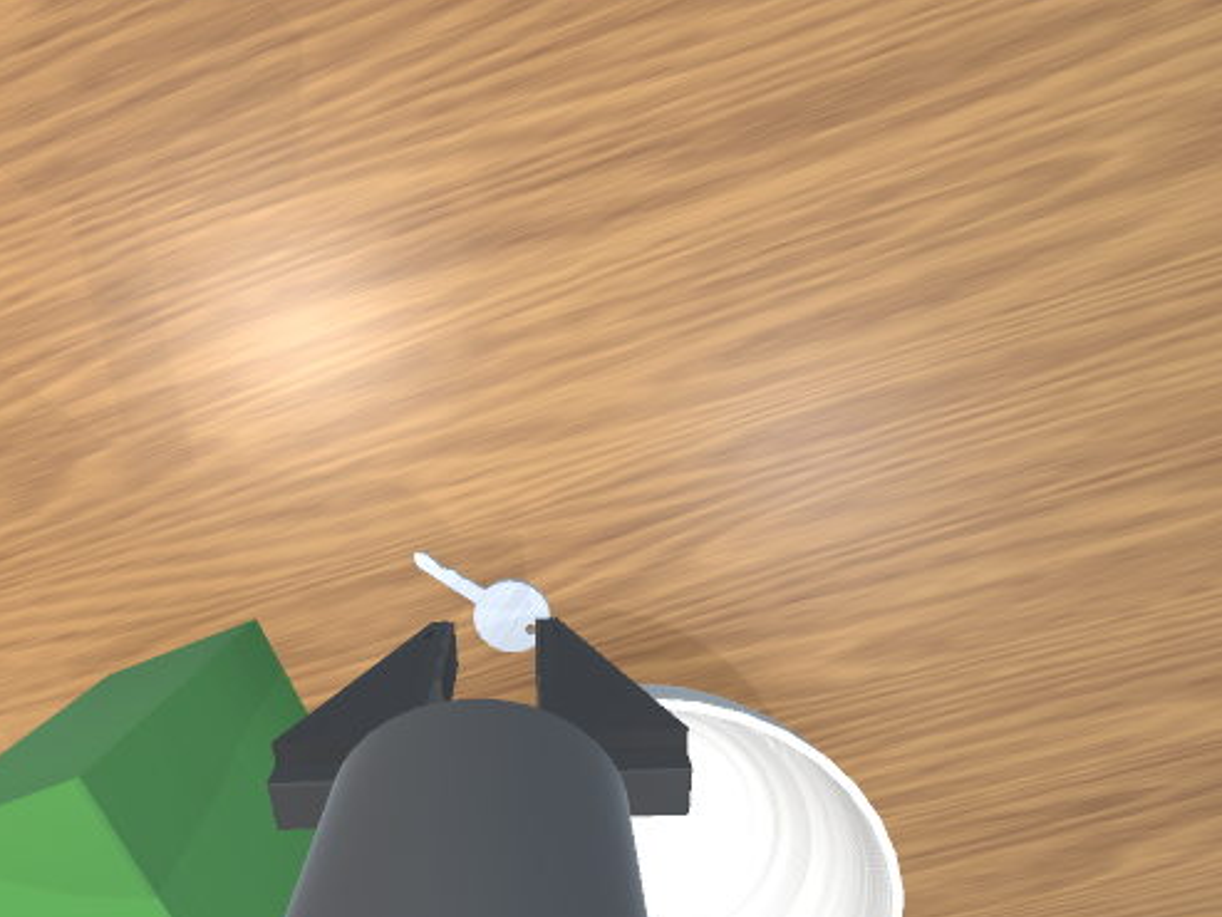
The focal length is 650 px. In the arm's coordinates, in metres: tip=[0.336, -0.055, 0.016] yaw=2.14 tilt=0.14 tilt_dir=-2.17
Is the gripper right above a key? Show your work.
Key: pixel (496, 605)
Where the gripper would land: (509, 589)
Offset right in the image ≈ -0.004 m
Offset up in the image ≈ -0.007 m
Image right, in the arm's axes = (cos(yaw), sin(yaw)) = (cos(2.14), sin(2.14)) = (-0.539, 0.842)
Image up, in the arm's axes = (-sin(yaw), cos(yaw)) = (-0.842, -0.539)
Move = offset right · image right + offset up · image up = -0.004 · (-0.539, 0.842) + (-0.007) · (-0.842, -0.539) = (0.008, 0.000) m
New position = tip + move = (0.336, -0.055) + (0.008, 0.000) = (0.344, -0.055) m
Length of the move = √(0.008² + 0.000²) = 0.008 m
Lined up (within 0.02 m)? 0.008 < 0.02, so yes
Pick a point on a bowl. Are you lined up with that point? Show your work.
Bowl: pixel (764, 900)
Where the gripper would land: (509, 589)
Offset right in the image ≈ 0.090 m
Offset up in the image ≈ -0.118 m
Image right, in the arm's axes = (cos(yaw), sin(yaw)) = (cos(2.14), sin(2.14)) = (-0.539, 0.842)
Image up, in the arm's axes = (-sin(yaw), cos(yaw)) = (-0.842, -0.539)
Move = offset right · image right + offset up · image up = 0.090 · (-0.539, 0.842) + (-0.118) · (-0.842, -0.539) = (0.051, 0.139) m
New position = tip + move = (0.336, -0.055) + (0.051, 0.139) = (0.387, 0.084) m
Length of the move = √(0.051² + 0.139²) = 0.148 m
Lined up (within 0.02 m)? 0.148 ≥ 0.02, so no
